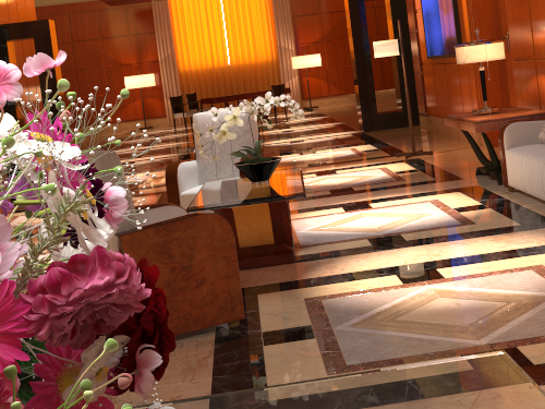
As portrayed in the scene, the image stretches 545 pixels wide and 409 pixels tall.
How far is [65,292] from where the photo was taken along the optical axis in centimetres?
73

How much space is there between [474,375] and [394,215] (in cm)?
612

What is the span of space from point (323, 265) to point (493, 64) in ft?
20.0

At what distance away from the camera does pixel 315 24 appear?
1079 inches

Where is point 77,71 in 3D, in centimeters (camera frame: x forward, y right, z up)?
(2735, -547, 375)

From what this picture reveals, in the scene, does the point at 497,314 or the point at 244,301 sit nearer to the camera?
the point at 497,314

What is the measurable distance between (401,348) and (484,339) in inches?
14.1

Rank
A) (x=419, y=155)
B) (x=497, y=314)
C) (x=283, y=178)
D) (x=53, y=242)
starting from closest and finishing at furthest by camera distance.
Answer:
1. (x=53, y=242)
2. (x=497, y=314)
3. (x=283, y=178)
4. (x=419, y=155)

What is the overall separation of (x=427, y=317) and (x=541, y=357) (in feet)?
2.78

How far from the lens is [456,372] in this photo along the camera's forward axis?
157cm

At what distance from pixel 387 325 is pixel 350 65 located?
23.5 metres

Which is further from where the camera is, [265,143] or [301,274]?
[265,143]

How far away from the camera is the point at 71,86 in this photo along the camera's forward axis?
89.9ft

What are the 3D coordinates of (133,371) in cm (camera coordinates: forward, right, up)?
(84, -12, -14)

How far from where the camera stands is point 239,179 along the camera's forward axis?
709cm

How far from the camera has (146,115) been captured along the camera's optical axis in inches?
1086

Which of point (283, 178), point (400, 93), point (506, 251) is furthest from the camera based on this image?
point (400, 93)

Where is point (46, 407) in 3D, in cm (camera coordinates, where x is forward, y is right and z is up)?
(79, -18, -16)

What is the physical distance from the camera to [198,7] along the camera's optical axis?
27104 millimetres

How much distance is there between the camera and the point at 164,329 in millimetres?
823

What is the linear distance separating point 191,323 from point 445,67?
9003 mm

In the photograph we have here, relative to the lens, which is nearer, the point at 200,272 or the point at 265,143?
the point at 200,272

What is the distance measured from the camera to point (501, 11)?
1118 centimetres
